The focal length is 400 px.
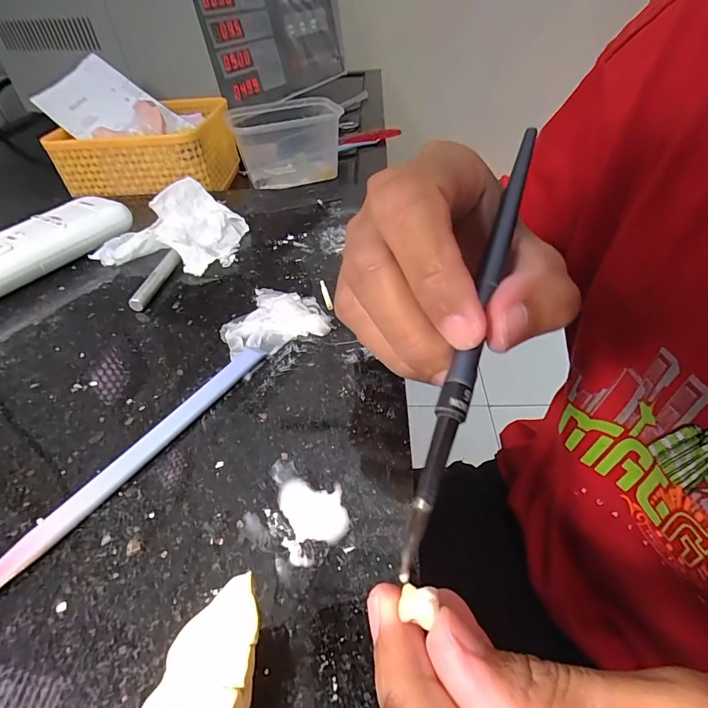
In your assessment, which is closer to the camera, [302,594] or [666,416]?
[302,594]

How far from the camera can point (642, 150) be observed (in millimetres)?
216

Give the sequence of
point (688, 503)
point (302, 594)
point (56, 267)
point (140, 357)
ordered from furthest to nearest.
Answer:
point (56, 267) > point (688, 503) > point (140, 357) > point (302, 594)

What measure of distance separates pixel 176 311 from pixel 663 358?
0.878 feet

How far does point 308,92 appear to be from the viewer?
1.957 feet

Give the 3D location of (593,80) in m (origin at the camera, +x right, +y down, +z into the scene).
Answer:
(0.146, -0.166, 0.245)

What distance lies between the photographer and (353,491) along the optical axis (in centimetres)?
13.7

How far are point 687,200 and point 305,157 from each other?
353mm

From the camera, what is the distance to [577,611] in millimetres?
316

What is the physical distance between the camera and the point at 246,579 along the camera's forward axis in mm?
94

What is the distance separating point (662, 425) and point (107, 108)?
51.6cm

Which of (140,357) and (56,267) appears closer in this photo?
(140,357)

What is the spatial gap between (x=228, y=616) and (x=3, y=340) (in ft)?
0.665

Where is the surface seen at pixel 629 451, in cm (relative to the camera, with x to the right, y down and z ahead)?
(18.6, 6.6, 27.2)

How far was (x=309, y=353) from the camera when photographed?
18.9cm

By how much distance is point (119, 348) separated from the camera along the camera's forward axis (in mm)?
198

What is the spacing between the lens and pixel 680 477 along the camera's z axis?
0.750 feet

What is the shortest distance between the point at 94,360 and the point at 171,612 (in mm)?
130

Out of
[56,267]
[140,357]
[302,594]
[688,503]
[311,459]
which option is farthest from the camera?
[56,267]

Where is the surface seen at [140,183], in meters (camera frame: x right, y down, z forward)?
(-0.183, -0.146, 0.346)

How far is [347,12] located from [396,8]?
7.28 inches

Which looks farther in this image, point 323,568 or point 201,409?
point 201,409

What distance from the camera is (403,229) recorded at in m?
0.109
